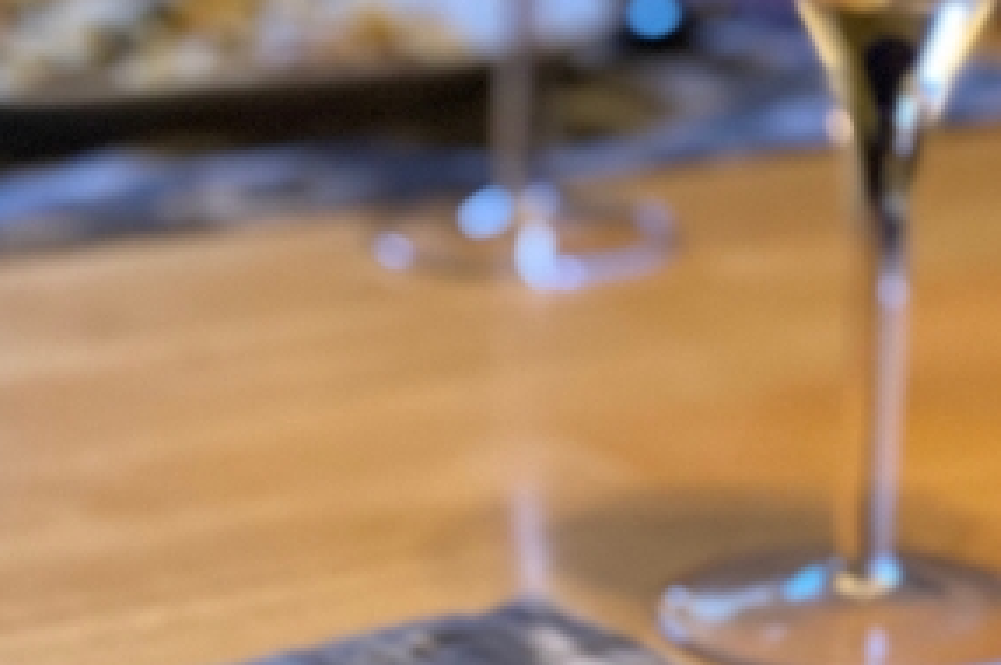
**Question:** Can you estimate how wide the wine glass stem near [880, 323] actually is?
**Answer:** I'd say 0.3 in.

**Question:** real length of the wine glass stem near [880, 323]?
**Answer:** It comes to about 3.7 in.

